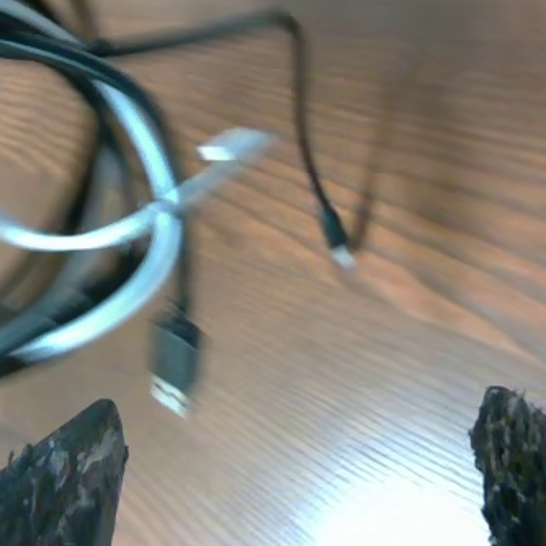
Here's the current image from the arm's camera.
How far must the arm move sideways so the gripper is aligned with the small black plug at <165, 391> in centimetres?
In the left-right direction, the small black plug at <165, 391> is displaced from the claw by 7.3 cm to the left.
How far in front of the tool tip does the small black plug at <165, 391> sit along the approach axis, ignoring sideways offset in centimetres?
Measured along the approach axis, the fingertips are short of the small black plug at <165, 391> by 18.3 cm.
